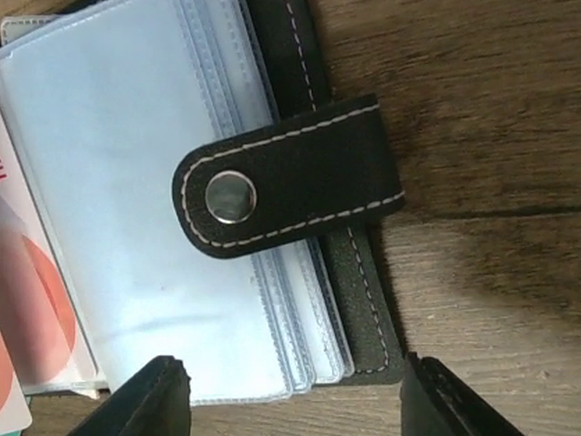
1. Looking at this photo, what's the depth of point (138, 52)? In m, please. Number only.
0.114
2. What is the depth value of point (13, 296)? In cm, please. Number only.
15.9
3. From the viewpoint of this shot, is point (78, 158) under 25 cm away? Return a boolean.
True
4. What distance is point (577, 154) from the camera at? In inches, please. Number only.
3.9
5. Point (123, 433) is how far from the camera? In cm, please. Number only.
6.7
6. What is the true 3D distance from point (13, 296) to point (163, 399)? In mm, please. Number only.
98
